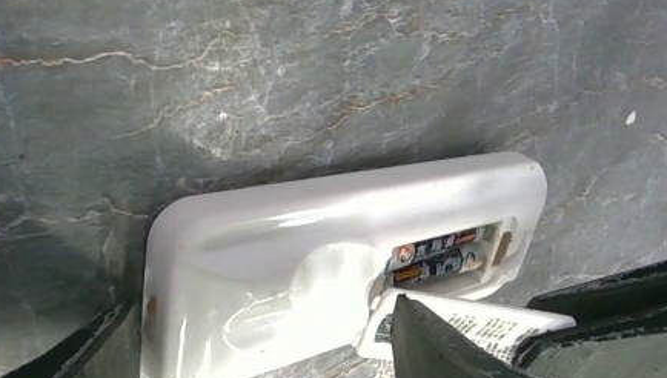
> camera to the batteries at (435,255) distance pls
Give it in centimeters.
18.4cm
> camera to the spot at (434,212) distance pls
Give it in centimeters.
17.5cm
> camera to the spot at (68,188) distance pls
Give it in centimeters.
12.3cm
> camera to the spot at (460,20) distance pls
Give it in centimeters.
18.1cm
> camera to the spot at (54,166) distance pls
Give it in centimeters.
11.9cm
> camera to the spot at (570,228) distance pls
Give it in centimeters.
28.9cm
